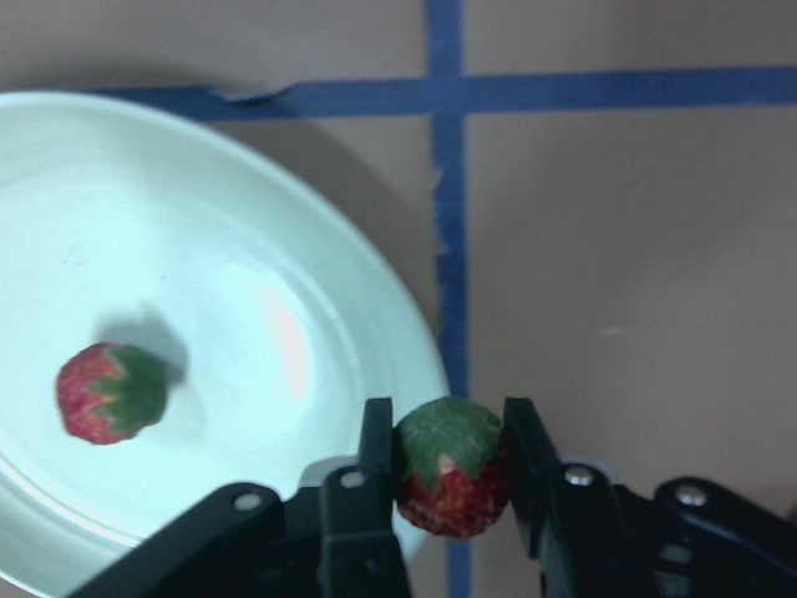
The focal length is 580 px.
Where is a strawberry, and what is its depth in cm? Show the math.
Pixel: (112, 385)
Edge pixels: (111, 343), (111, 442)
Size in pixels = 442 − 343 = 99 px
True size ≈ 3.0 cm
Distance from the camera = focal length × true size ÷ size in pixels = 580 × 3.0 ÷ 99 = 17.6 cm
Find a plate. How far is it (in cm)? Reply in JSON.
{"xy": [158, 237], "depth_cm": 17.1}
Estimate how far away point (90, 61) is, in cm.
15.8
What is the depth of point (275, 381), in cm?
19.1
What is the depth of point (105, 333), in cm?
18.8
